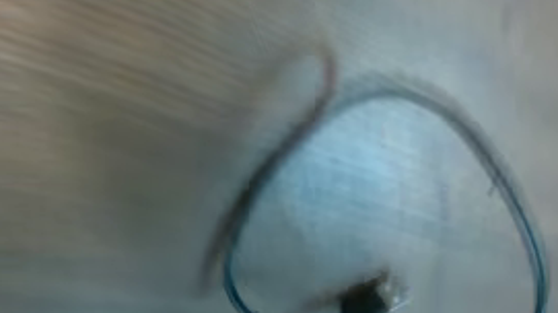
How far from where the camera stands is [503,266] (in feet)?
1.087

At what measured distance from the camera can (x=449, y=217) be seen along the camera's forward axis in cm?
29.3

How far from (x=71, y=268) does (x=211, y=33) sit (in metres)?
0.083

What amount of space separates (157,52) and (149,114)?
1.8 cm

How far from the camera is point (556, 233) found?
13.64 inches

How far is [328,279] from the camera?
26.6cm

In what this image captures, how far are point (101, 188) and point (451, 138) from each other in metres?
0.145

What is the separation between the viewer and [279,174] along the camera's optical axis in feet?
0.763

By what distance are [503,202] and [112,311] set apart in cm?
18.7

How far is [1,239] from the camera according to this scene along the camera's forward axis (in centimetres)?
18.6

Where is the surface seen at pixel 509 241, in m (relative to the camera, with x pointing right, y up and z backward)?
(0.111, -0.042, -0.325)

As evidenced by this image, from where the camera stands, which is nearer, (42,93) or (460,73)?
(42,93)

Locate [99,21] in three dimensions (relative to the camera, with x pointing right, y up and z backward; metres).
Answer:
(-0.048, 0.035, -0.181)

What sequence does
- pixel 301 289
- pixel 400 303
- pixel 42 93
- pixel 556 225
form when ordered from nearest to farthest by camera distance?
pixel 42 93 < pixel 301 289 < pixel 400 303 < pixel 556 225

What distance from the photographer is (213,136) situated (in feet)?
0.697

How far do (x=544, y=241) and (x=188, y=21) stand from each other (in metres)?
0.233

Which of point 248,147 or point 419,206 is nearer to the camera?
point 248,147

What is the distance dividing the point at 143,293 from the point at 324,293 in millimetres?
81

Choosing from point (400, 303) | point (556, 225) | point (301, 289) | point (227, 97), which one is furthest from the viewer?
point (556, 225)

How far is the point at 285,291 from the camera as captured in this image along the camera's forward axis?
25.5cm

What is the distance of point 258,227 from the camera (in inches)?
9.29

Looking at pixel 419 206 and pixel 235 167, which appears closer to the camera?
pixel 235 167

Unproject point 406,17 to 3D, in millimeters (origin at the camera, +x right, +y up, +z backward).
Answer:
(43, 47, -238)
